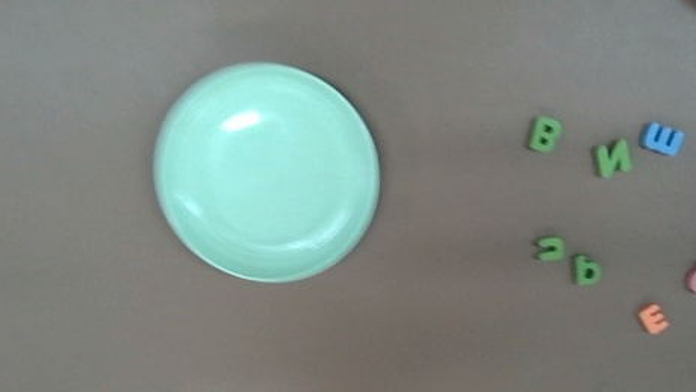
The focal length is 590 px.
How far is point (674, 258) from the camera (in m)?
0.62
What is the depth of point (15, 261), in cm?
56.9
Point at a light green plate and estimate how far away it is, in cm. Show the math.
Location: (267, 171)
Endpoints: (155, 172), (377, 172)
Size in pixels = 377 − 155 = 222 px
True size ≈ 20.2 cm
Depth = focal length × true size ÷ size in pixels = 590 × 20.2 ÷ 222 = 53.7 cm
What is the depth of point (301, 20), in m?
0.53
